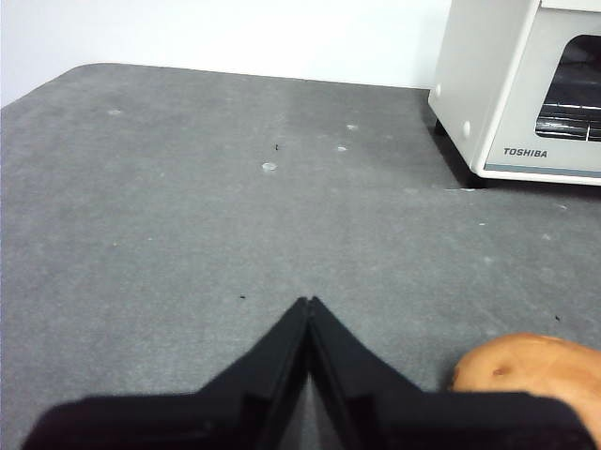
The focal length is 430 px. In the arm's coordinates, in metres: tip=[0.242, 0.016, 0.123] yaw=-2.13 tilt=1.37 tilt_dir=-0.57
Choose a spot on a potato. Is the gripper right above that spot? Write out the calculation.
Potato: at (535, 371)
Spot straight below the gripper: below the picture
Gap right in the picture ≈ 0.107 m
Gap up in the picture ≈ 0.041 m
Picture right, in the arm's axes = (cos(yaw), sin(yaw)) = (cos(-2.13), sin(-2.13)) = (-0.531, -0.848)
Picture up, in the arm's axes = (-sin(yaw), cos(yaw)) = (0.848, -0.531)
Move = gap right × picture right + gap up × picture up = 0.107 × (-0.531, -0.848) + 0.041 × (0.848, -0.531) = (-0.022, -0.113) m
Goal = tip + move = (0.242, 0.016) + (-0.022, -0.113) = (0.220, -0.097) m
Length of the move = √((-0.022)² + (-0.113)²) = 0.115 m
Lined up (within 0.02 m)? 0.115 ≥ 0.02, so no
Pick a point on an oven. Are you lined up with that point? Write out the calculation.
Oven: at (525, 84)
Spot straight below the gripper: below the picture
Gap right in the picture ≈ 0.183 m
Gap up in the picture ≈ 0.283 m
Picture right, in the arm's axes = (cos(yaw), sin(yaw)) = (cos(-2.13), sin(-2.13)) = (-0.531, -0.848)
Picture up, in the arm's axes = (-sin(yaw), cos(yaw)) = (0.848, -0.531)
Move = gap right × picture right + gap up × picture up = 0.183 × (-0.531, -0.848) + 0.283 × (0.848, -0.531) = (0.143, -0.305) m
Goal = tip + move = (0.242, 0.016) + (0.143, -0.305) = (0.385, -0.289) m
Length of the move = √(0.143² + (-0.305)²) = 0.337 m
Lined up (within 0.02 m)? 0.337 ≥ 0.02, so no
